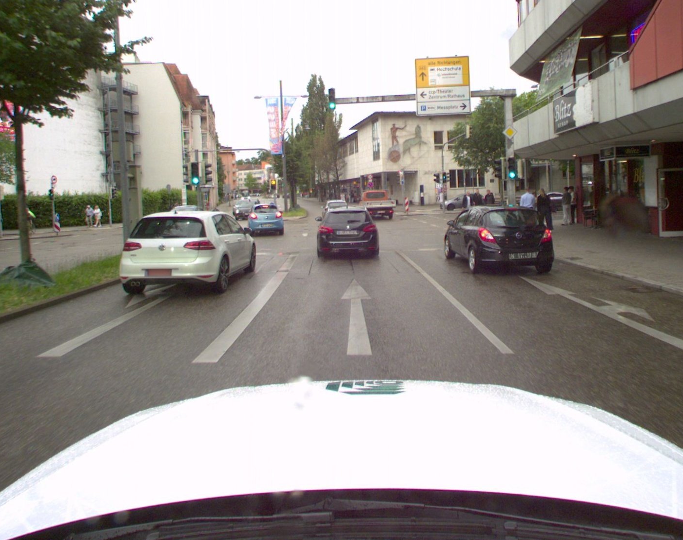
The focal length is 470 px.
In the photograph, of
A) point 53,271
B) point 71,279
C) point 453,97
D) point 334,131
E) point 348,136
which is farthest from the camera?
point 334,131

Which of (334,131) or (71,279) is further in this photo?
(334,131)

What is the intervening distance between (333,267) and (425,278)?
112 inches

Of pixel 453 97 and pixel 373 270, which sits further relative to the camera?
pixel 453 97

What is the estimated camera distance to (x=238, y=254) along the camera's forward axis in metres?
9.67

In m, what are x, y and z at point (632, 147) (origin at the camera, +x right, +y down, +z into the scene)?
(8.29, -3.44, 12.82)

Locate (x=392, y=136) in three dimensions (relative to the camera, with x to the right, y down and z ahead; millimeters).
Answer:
(5428, -13975, 48767)

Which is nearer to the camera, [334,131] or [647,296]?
[647,296]

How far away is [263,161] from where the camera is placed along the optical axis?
43.0m

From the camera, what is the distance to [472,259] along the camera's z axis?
33.6 ft

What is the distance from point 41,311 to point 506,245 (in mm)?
8117

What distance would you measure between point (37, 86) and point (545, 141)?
585 inches

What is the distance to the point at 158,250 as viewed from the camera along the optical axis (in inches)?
312

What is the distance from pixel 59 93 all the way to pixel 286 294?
17.3 feet

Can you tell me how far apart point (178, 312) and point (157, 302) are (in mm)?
435

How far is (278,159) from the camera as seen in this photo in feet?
140

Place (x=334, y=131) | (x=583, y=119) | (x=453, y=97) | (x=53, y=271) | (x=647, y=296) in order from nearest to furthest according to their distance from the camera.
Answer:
(x=647, y=296) < (x=53, y=271) < (x=583, y=119) < (x=453, y=97) < (x=334, y=131)

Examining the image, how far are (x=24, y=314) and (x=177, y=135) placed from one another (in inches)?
2639

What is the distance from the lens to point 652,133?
11.3 meters

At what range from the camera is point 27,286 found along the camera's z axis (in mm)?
8342

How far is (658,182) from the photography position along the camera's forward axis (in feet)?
46.2

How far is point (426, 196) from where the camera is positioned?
50207mm

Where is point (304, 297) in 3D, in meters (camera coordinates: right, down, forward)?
(-0.61, 0.42, 8.06)
